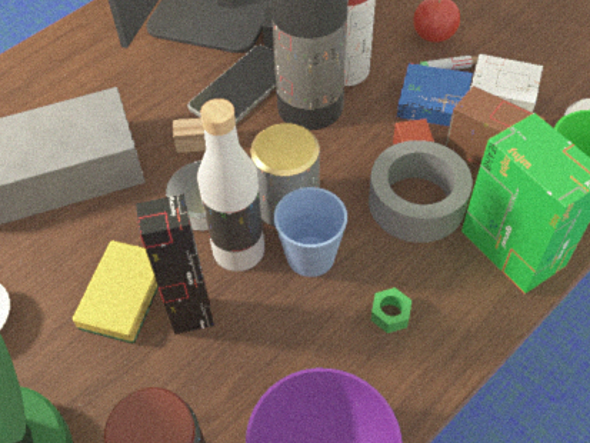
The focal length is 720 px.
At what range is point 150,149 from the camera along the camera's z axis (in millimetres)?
926

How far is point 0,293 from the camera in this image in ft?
2.581

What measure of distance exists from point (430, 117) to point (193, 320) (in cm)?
40.5

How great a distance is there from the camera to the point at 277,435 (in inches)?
27.51

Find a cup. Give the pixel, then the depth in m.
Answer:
(310, 225), 0.824 m

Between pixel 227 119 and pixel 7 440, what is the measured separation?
0.318m

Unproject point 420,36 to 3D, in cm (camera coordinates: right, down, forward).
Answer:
(17.6, -25.9, 101.5)

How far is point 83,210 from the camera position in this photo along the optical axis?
872 mm

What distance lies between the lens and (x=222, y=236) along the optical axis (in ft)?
2.508

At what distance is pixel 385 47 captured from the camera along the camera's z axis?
40.27 inches

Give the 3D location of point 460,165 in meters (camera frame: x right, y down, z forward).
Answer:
(0.190, -0.065, 0.838)

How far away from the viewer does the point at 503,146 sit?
0.706 meters

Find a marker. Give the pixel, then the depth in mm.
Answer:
(452, 63), 981 mm

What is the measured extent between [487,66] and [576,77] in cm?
12.4

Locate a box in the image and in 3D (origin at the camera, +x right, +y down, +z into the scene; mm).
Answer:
(175, 262), at (-111, 38, 663)

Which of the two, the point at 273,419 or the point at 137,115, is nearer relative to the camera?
the point at 273,419

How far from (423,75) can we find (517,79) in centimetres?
11.9

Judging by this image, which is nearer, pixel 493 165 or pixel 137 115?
pixel 493 165

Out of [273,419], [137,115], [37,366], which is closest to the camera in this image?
[273,419]

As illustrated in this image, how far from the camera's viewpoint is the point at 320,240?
83.6 centimetres
